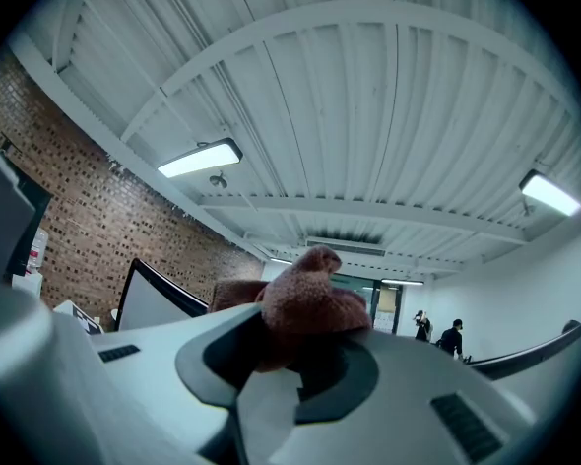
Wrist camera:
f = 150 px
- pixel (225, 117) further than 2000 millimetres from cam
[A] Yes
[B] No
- B
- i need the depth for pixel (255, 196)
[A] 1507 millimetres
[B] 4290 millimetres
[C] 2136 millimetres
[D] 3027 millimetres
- C
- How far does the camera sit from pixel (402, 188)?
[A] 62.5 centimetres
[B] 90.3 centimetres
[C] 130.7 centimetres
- C
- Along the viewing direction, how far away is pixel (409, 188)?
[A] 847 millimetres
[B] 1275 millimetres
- B
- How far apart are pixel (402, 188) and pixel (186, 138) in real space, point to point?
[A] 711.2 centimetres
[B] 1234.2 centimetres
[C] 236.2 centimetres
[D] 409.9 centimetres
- C
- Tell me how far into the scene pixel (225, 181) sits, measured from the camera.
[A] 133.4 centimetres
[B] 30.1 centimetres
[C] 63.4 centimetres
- A
